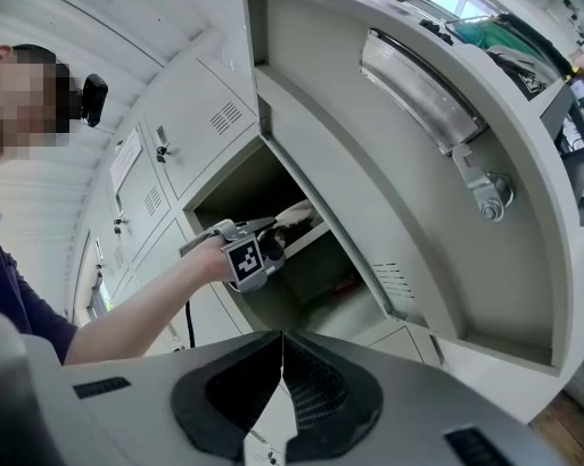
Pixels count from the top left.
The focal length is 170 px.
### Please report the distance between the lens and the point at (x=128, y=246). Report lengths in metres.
0.419 metres from the camera.

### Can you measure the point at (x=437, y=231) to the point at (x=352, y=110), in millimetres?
approx 127 millimetres

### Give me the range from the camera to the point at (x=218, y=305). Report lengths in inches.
It's 13.1 inches away.

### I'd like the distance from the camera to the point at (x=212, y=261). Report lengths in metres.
About 0.216 metres from the camera.

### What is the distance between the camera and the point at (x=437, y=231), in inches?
About 4.8 inches from the camera.

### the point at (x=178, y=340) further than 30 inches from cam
No.

